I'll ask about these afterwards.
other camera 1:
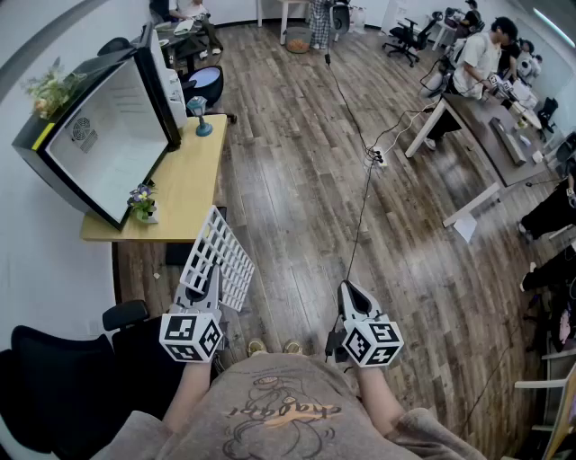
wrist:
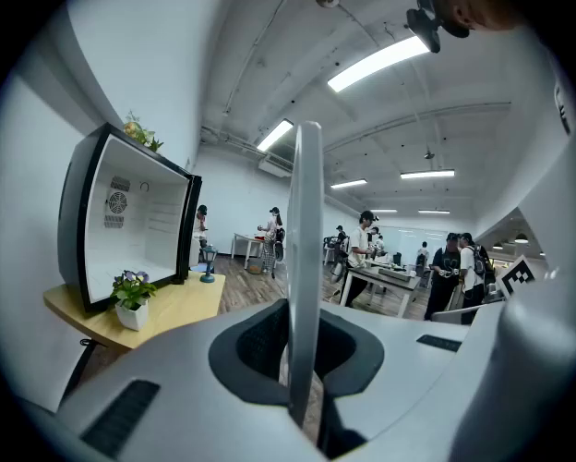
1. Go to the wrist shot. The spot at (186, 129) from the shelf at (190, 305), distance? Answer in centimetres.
260
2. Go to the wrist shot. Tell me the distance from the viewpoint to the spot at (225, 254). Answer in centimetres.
360
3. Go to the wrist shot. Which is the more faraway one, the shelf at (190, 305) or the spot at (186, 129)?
spot at (186, 129)
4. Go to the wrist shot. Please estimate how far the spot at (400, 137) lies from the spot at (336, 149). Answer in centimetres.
159
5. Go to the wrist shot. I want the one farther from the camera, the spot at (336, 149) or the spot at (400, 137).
spot at (336, 149)
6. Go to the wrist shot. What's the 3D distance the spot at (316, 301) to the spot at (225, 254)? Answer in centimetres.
398
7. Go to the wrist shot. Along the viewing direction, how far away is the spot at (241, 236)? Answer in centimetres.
346
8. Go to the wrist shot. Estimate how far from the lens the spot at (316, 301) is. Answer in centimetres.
6
